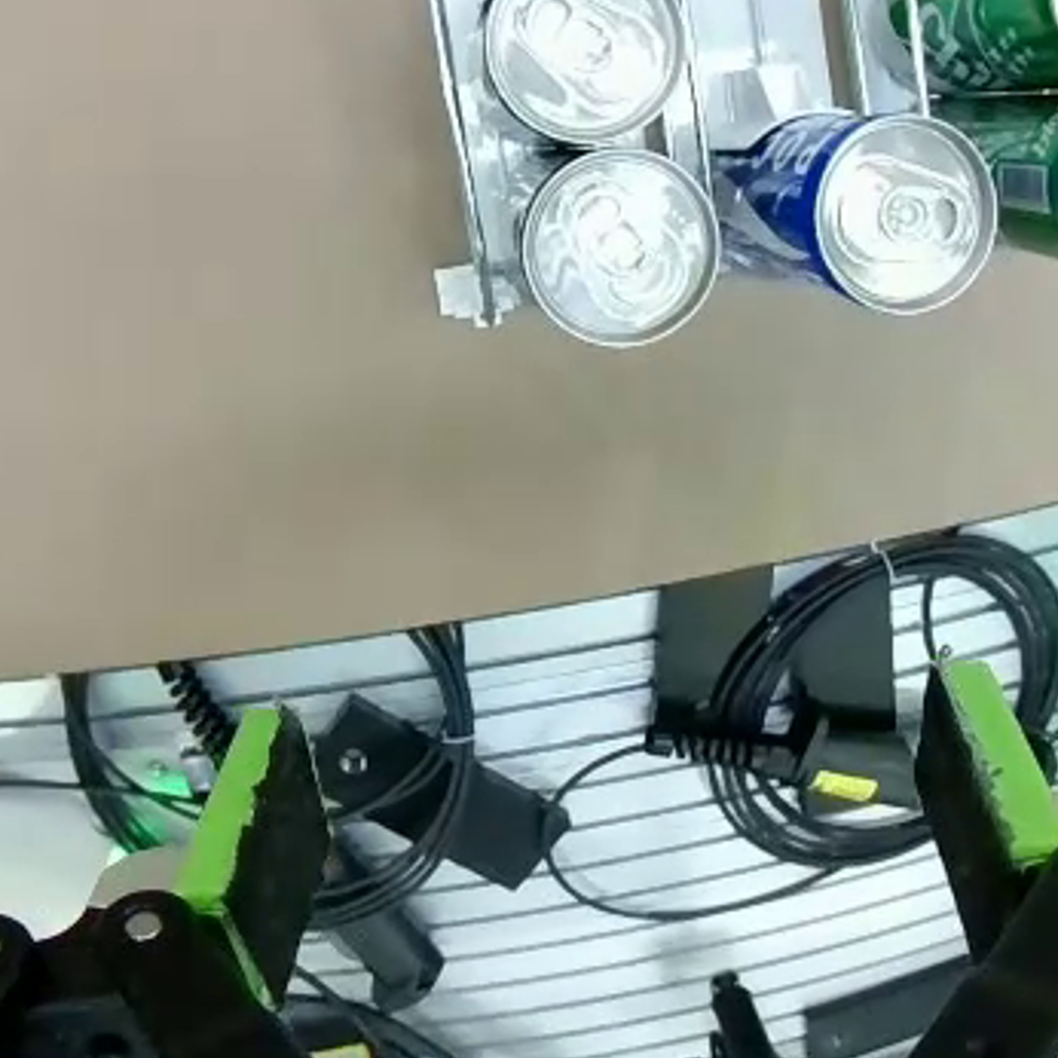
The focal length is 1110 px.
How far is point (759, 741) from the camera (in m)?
0.587
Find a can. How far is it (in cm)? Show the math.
Position in the image: (860, 206)
Edges: (851, 299), (859, 119)
Apparent size = √((859 − 851)² + (299 − 119)²) = 180 px
Actual size ≈ 4.6 cm
Depth = focal length × actual size / apparent size = 1110 × 4.6 / 180 = 28.4 cm
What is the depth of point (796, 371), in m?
0.427
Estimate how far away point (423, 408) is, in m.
0.416
